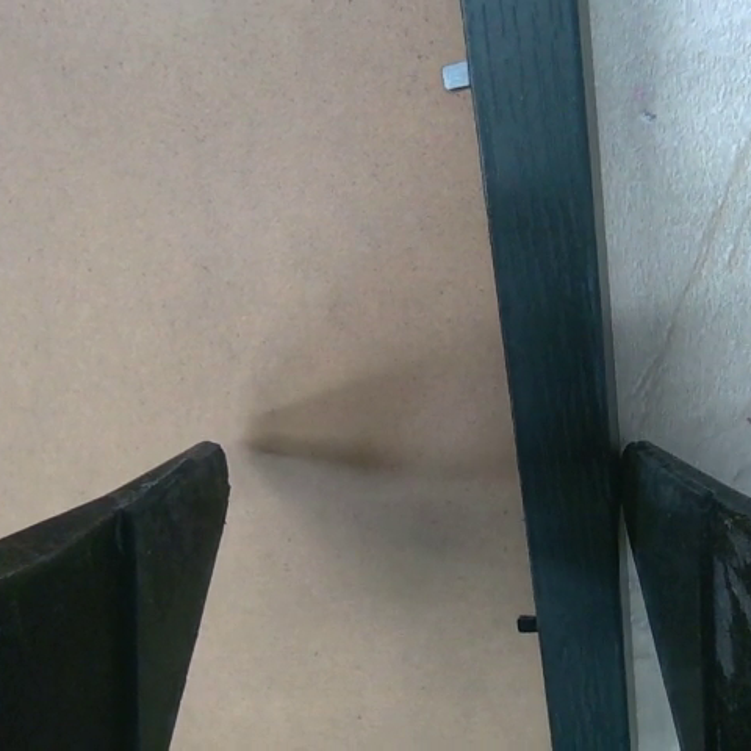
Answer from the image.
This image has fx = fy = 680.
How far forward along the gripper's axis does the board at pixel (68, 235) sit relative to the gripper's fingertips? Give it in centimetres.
4.3 cm
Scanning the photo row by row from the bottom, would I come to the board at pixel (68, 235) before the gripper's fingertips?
No
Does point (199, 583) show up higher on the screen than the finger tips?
No
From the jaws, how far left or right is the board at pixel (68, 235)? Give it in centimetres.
Left 8.2 cm
